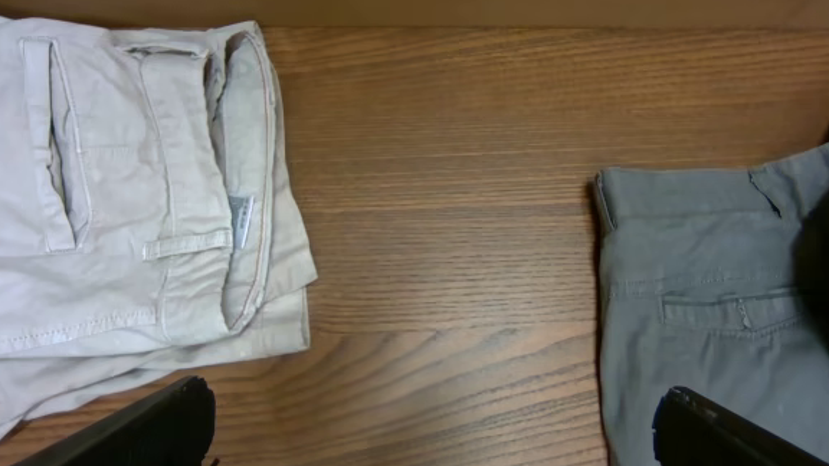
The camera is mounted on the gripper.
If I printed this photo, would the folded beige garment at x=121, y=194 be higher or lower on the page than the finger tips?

Higher

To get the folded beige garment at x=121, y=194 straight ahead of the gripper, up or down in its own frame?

Down

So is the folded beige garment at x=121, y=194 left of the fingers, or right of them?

Left

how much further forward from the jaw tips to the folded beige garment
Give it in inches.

8.5 in

